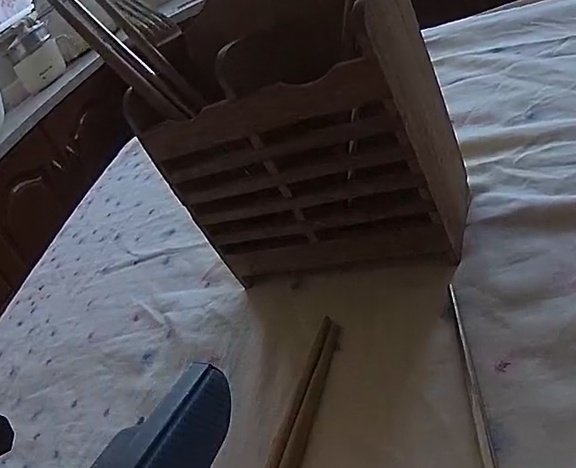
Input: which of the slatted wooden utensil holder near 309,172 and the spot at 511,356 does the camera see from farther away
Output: My answer is the slatted wooden utensil holder near 309,172.
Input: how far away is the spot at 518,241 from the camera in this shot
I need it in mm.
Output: Around 260mm.
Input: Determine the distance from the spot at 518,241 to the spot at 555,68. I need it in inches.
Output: Around 7.5in.
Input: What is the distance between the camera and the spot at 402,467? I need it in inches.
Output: 7.8in, roughly.
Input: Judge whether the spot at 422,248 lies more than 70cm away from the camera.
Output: no
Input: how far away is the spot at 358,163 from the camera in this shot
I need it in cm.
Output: Estimated at 25.2cm.
